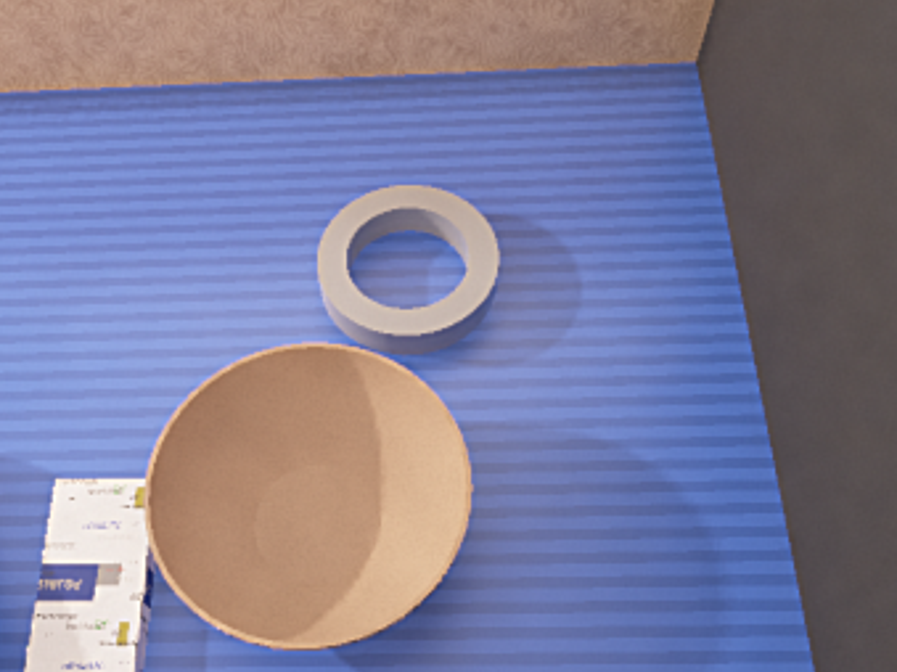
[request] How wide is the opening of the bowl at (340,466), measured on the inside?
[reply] 16 cm
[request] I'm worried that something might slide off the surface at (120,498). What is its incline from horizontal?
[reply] 0°
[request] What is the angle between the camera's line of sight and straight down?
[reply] 31°
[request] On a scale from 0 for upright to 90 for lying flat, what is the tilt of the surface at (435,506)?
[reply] 44°
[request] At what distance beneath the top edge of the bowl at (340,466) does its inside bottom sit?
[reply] 6 cm
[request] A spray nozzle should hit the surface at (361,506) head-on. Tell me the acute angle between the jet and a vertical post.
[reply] 1°
